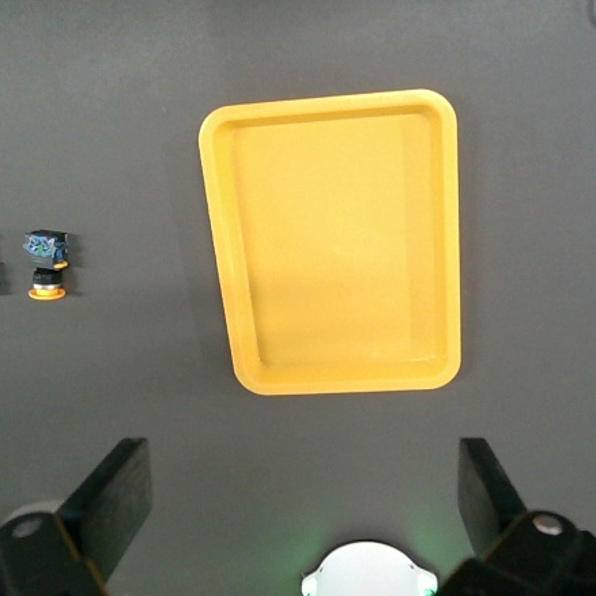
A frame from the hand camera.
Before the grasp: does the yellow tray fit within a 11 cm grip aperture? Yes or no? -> No
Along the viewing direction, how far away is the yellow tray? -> Around 58.2 cm
